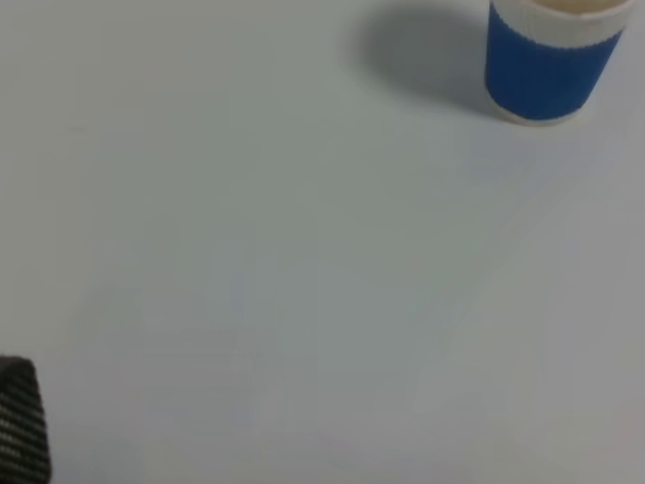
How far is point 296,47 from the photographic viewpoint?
0.465 m

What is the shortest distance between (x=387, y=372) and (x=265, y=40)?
21.7 centimetres

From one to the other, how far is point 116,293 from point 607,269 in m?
0.221

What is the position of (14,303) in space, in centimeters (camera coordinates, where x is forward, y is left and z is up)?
(37.3, 13.8, -2.7)

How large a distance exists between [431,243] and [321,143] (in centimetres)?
8.2

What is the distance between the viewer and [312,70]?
0.456m

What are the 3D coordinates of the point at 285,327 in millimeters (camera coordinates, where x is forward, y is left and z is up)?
(362, 16, -37)

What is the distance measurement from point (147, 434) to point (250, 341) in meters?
0.057

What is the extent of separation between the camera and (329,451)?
12.89 inches

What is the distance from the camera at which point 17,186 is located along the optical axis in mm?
414

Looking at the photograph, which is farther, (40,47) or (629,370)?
(40,47)

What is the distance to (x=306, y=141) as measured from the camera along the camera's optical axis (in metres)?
0.427

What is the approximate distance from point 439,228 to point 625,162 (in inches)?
4.05

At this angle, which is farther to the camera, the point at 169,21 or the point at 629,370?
the point at 169,21

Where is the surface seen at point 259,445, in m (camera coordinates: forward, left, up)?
(0.330, 0.025, -0.080)

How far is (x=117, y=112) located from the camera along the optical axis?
1.448 feet

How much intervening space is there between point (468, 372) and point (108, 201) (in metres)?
0.191

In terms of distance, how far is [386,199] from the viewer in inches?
15.91

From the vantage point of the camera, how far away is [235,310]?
0.368m

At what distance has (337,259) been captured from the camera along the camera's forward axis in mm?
383
